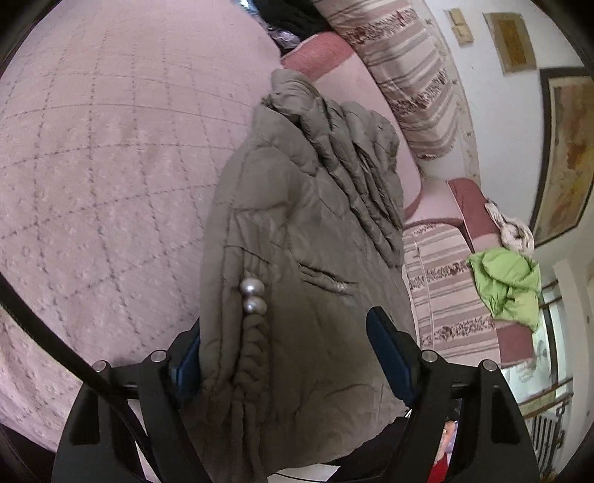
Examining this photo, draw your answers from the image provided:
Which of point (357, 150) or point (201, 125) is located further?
point (357, 150)

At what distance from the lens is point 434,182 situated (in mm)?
1056

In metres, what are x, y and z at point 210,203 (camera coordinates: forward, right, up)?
(0.157, -0.062, 0.033)

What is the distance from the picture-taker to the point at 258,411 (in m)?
0.096

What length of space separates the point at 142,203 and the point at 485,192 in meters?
1.699

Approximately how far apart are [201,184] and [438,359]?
0.174m

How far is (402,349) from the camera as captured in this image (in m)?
0.075

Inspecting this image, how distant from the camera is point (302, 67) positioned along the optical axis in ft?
1.599

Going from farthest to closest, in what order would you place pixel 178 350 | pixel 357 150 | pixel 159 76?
1. pixel 357 150
2. pixel 159 76
3. pixel 178 350

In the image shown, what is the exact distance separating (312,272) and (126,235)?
0.457 feet

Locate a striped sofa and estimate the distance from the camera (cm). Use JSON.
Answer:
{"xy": [446, 290], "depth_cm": 77.7}

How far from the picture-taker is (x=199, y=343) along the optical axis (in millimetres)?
82

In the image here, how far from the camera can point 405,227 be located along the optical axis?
100.9 centimetres

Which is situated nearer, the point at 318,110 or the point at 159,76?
the point at 159,76

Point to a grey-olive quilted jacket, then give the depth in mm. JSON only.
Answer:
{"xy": [316, 208], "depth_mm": 234}

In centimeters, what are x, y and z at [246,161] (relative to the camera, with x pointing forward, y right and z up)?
(15.3, -3.5, 6.3)

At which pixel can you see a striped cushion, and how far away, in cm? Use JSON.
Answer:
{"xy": [408, 74], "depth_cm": 50.5}

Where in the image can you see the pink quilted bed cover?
(93, 167)

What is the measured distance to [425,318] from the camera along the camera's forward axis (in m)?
0.769

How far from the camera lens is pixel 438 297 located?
2.568 ft

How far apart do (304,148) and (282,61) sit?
49.0cm

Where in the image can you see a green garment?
[509, 286]
